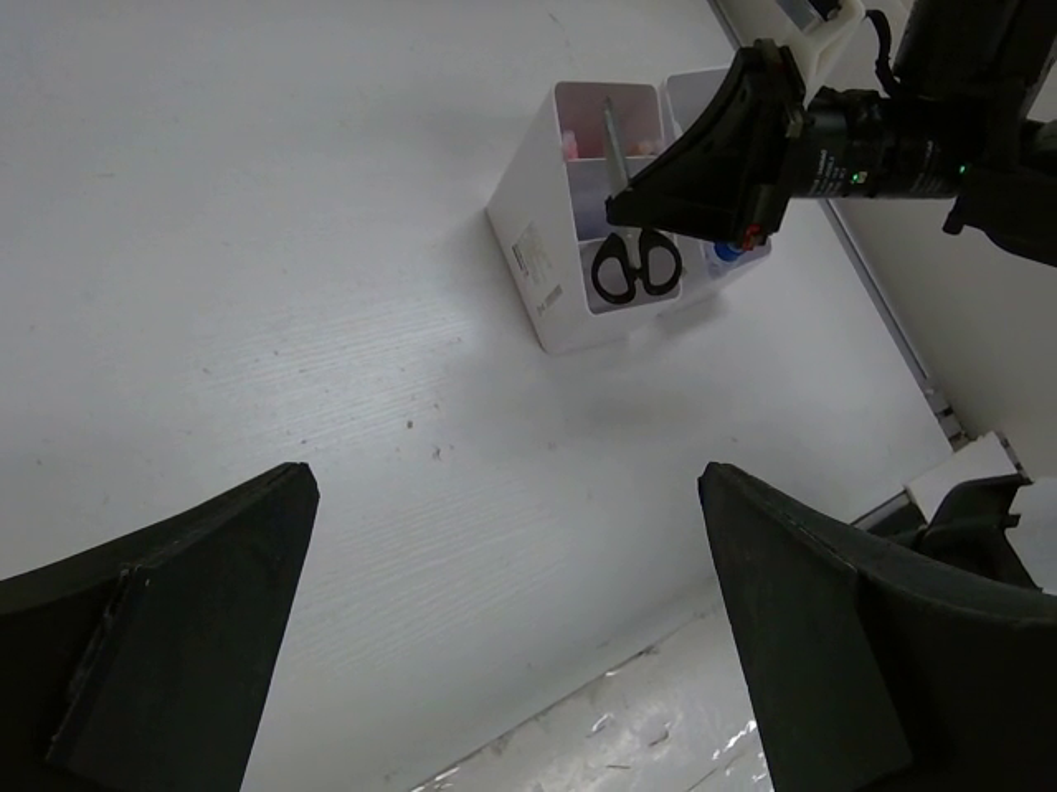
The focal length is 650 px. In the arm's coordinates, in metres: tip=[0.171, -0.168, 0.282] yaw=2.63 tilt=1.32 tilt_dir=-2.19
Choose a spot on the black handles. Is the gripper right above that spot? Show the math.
Black handles: at (626, 268)
Where the gripper would land: (335, 603)
Offset right in the image ≈ 0.160 m
Offset up in the image ≈ 0.224 m
Image right, in the arm's axes = (cos(yaw), sin(yaw)) = (cos(2.63), sin(2.63)) = (-0.872, 0.490)
Image up, in the arm's axes = (-sin(yaw), cos(yaw)) = (-0.490, -0.872)
Move = offset right × image right + offset up × image up = 0.160 × (-0.872, 0.490) + 0.224 × (-0.490, -0.872) = (-0.249, -0.117) m
Goal = tip + move = (0.171, -0.168) + (-0.249, -0.117) = (-0.078, -0.285) m
Length of the move = √((-0.249)² + (-0.117)²) = 0.275 m
Lined up (within 0.02 m)? 0.275 ≥ 0.02, so no
